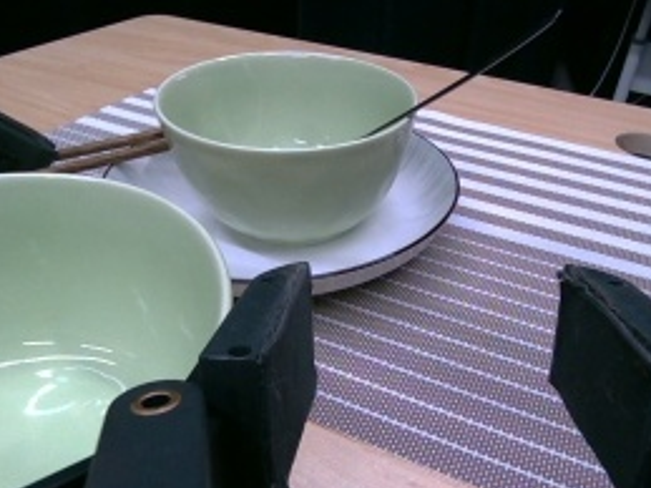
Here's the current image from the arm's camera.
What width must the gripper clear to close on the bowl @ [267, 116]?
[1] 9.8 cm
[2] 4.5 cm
1
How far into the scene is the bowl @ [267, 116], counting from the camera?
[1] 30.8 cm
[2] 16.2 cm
1
